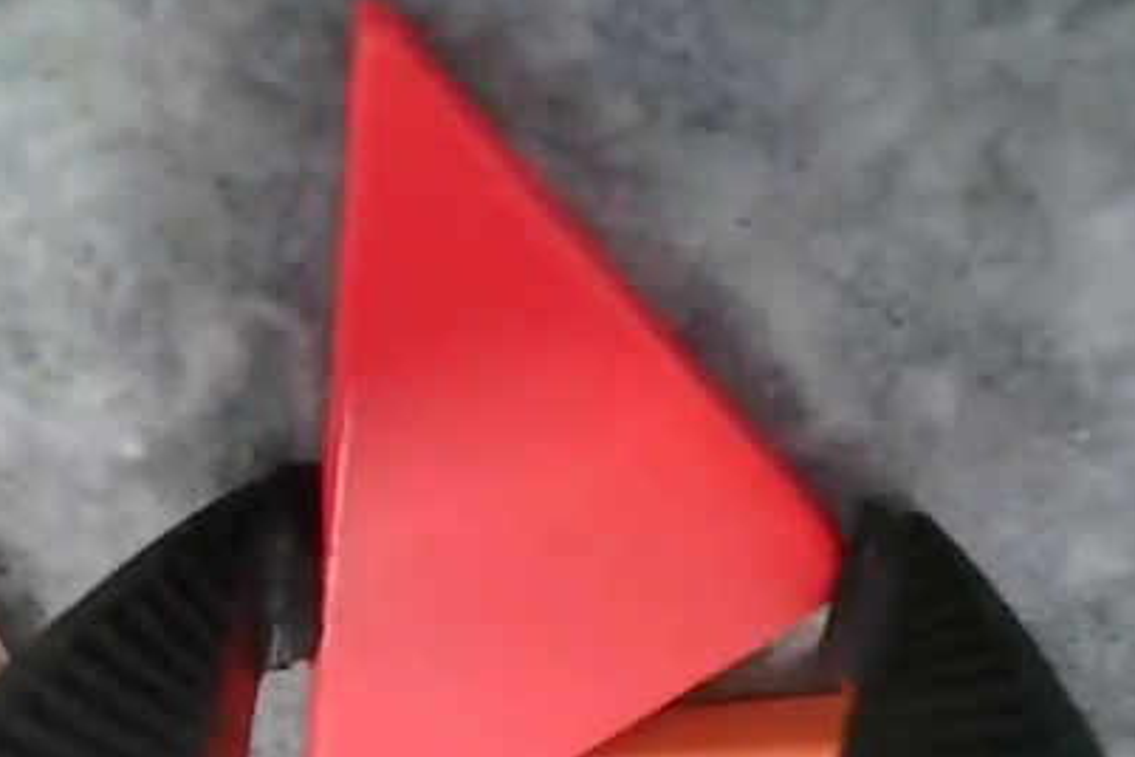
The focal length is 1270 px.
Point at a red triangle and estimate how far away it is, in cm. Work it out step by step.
Position in the image: (568, 535)
Endpoints: (329, 456), (797, 487)
Apparent span = √((797 - 329)² + (487 - 456)²) = 469 px
True span ≈ 3.9 cm
Depth = focal length · true span / apparent span = 1270 · 3.9 / 469 = 10.6 cm
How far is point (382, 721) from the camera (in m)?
0.11
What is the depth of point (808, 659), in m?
0.13
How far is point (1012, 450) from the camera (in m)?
0.11
